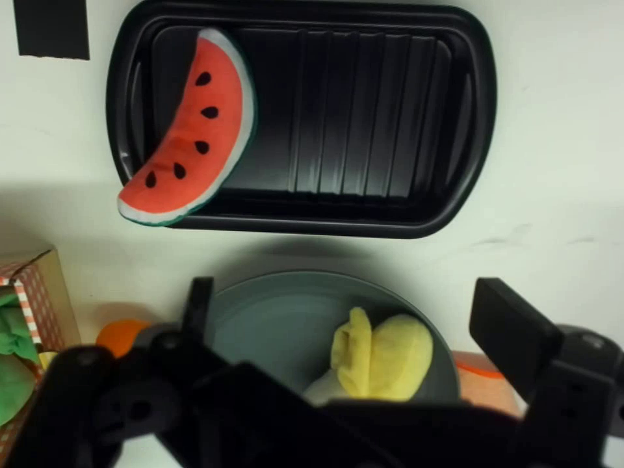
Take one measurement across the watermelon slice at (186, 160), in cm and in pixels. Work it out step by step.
True span: about 12.1 cm
Edges: (155, 225), (240, 54)
Apparent span = sqrt((240 - 155)^2 + (225 - 54)^2) = 191 px
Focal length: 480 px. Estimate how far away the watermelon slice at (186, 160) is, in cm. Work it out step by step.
Depth = focal length * true span / apparent span = 480 * 12.1 / 191 = 30.4 cm
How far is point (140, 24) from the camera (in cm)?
30.1
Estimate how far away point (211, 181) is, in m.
0.30
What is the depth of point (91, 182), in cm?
36.8
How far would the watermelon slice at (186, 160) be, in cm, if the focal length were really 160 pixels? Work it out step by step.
Depth = focal length * true span / apparent span = 160 * 12.1 / 191 = 10.1 cm
